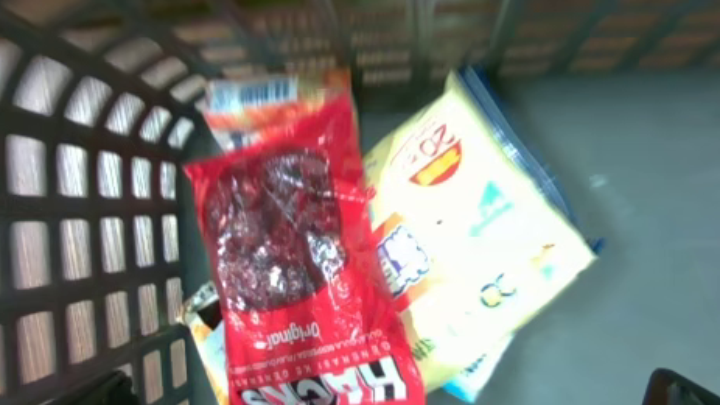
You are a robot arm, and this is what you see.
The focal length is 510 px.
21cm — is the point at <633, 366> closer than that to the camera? no
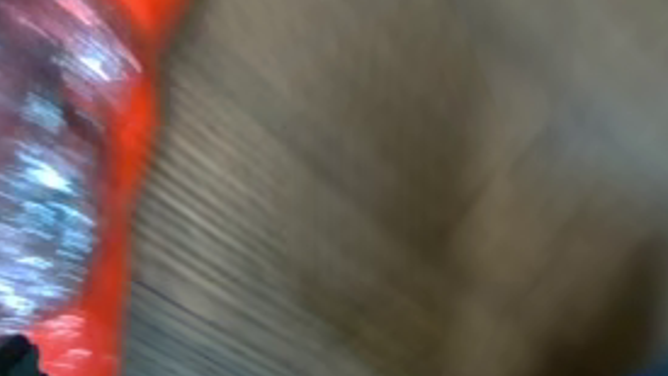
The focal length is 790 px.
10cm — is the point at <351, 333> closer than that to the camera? no
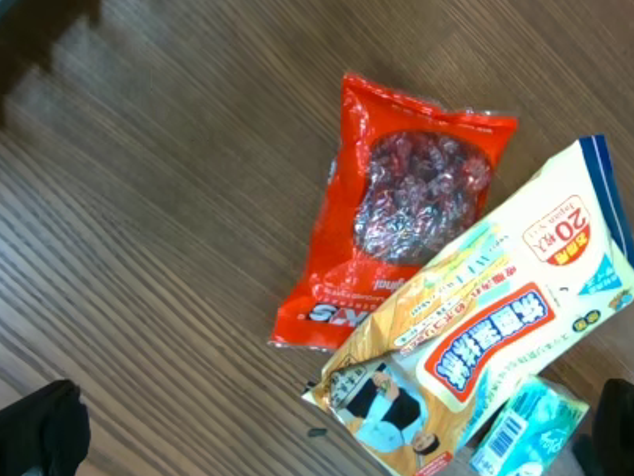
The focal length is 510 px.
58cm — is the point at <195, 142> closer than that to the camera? yes
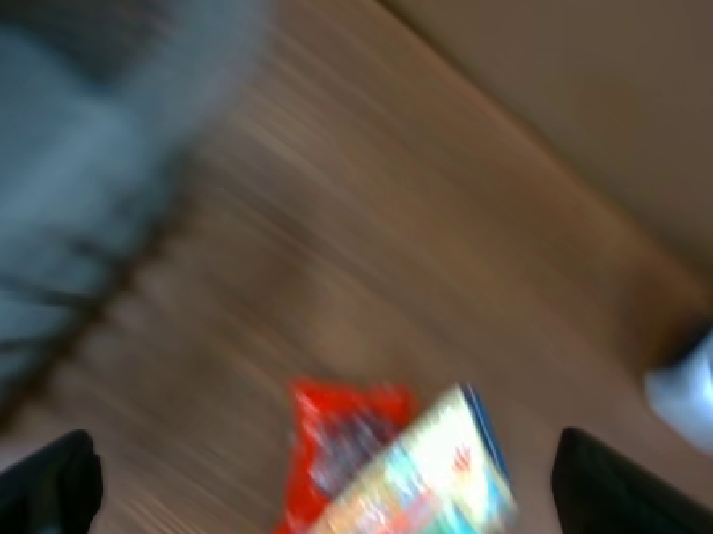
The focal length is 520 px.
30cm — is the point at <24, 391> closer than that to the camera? no
